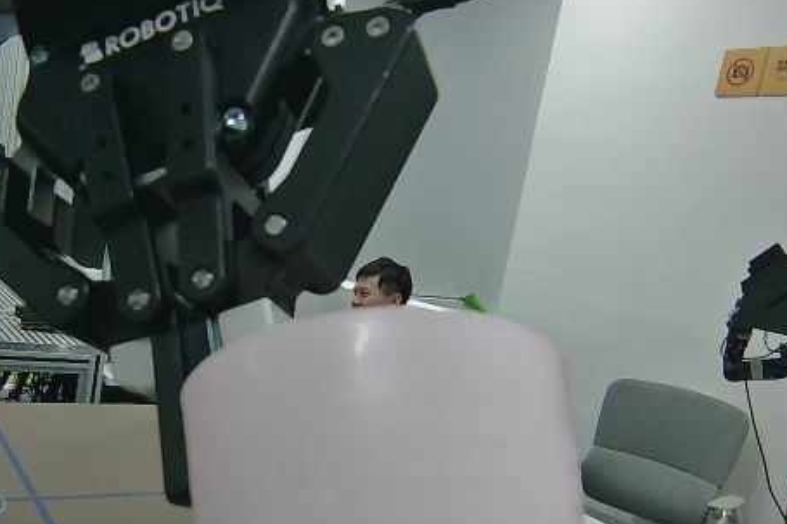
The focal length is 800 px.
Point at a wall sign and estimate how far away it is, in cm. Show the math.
Pixel: (775, 70)
Edges: (776, 46), (778, 93)
Apparent size = √((778 − 776)² + (93 − 46)²) = 47 px
Physical size ≈ 14.9 cm
Depth = focal length × physical size ÷ apparent size = 800 × 14.9 ÷ 47 = 253.6 cm
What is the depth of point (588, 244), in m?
3.041
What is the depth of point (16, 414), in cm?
126.2
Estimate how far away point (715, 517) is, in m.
2.373
